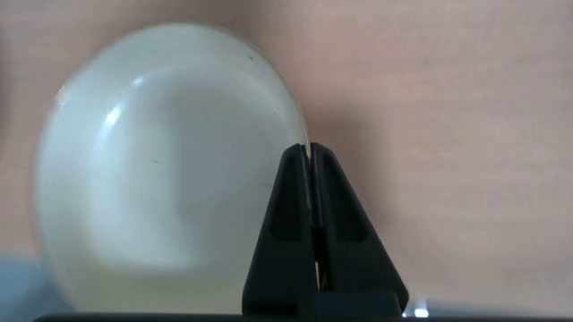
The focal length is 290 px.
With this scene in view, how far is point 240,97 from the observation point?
15.4cm

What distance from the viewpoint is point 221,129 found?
0.524ft

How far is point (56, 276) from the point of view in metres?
0.15

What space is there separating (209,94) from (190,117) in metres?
0.02

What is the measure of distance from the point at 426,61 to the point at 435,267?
0.347 feet

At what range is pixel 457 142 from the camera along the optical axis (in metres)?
0.15

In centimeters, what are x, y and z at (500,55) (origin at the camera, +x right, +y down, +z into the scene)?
(10.9, -5.4, 14.9)

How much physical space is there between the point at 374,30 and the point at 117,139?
156 millimetres

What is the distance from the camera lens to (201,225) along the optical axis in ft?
0.54

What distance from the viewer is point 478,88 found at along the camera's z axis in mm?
148

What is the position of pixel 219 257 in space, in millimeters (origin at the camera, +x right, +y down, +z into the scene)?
(-36, 53, 162)

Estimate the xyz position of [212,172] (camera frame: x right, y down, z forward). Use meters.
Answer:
(-0.040, 0.006, 0.163)

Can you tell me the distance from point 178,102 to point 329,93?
8.3 cm

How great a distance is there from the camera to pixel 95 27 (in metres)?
0.19

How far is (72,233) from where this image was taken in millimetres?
159

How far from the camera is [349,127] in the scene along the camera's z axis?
0.514 ft

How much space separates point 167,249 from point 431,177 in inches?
5.80

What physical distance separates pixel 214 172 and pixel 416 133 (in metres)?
0.11
